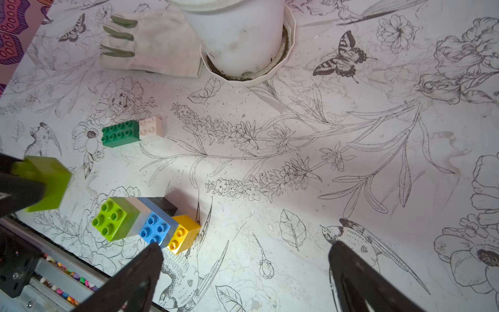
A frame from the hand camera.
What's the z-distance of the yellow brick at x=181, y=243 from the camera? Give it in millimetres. The yellow brick at x=181, y=243 sits about 224 mm away.
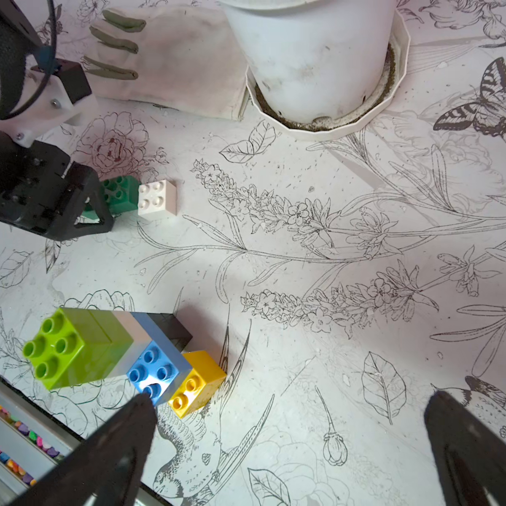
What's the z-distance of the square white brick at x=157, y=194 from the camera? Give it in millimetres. The square white brick at x=157, y=194 sits about 295 mm away.
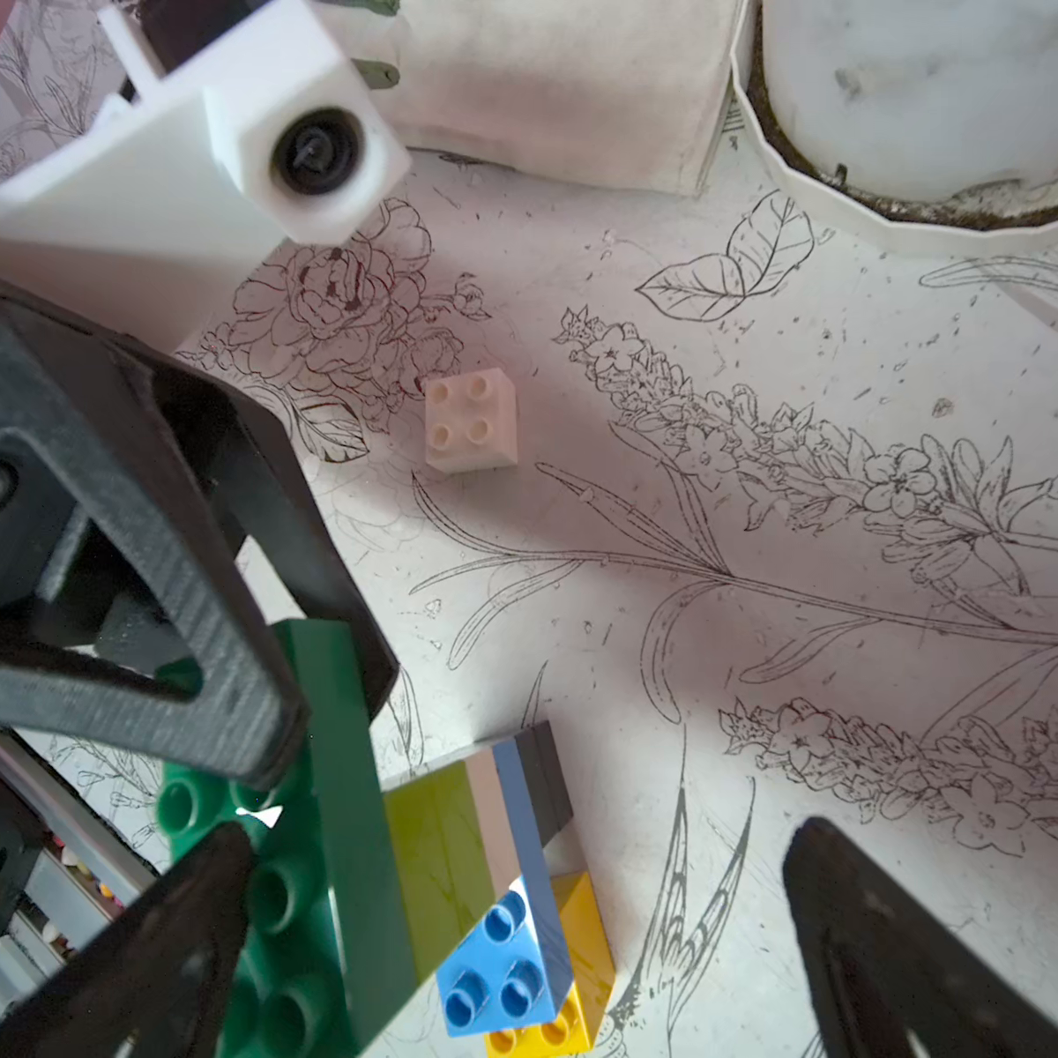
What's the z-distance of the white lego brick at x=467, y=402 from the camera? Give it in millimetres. The white lego brick at x=467, y=402 sits about 230 mm away.
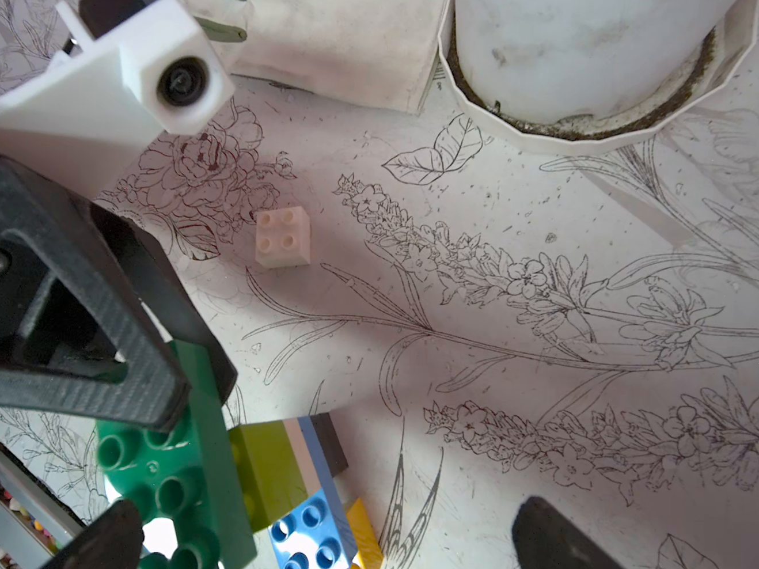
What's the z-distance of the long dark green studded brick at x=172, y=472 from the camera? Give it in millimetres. The long dark green studded brick at x=172, y=472 sits about 107 mm away.
